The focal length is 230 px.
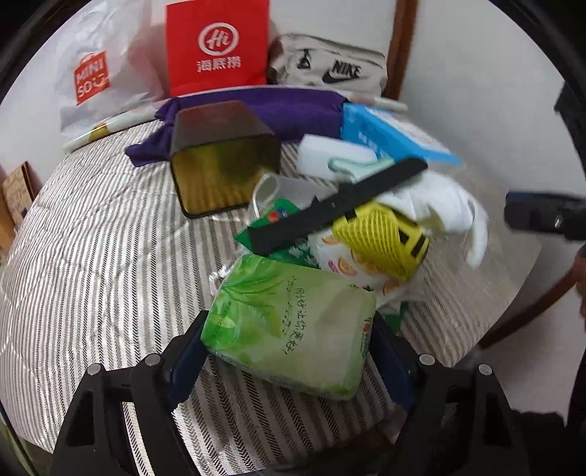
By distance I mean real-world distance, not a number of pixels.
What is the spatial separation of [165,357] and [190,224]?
11.6 cm

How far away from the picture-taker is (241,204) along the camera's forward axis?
180 millimetres

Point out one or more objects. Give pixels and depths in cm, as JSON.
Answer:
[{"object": "black strap", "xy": [337, 205], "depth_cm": 13.8}, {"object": "green tissue pack", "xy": [293, 322], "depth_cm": 9.2}]

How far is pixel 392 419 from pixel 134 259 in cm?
20.3

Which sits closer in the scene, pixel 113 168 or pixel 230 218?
pixel 230 218

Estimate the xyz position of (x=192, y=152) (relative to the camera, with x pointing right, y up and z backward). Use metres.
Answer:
(-0.064, 0.067, -0.127)

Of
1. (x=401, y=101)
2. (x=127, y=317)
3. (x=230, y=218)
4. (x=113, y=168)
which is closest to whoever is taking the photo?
(x=127, y=317)

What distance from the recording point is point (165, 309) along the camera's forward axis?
0.122 meters

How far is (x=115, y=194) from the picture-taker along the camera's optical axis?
0.612 ft

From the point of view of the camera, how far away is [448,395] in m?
0.054

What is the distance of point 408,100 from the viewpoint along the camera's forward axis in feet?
1.920

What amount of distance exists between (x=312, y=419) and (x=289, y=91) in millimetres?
509

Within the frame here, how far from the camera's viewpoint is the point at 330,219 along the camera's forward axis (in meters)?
0.135

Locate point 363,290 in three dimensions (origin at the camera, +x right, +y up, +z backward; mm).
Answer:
(36, -17, -103)

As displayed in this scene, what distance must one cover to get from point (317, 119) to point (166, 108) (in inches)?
10.98

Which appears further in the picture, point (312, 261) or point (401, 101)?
point (401, 101)

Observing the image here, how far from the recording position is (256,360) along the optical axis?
0.085 m

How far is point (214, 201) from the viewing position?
165mm
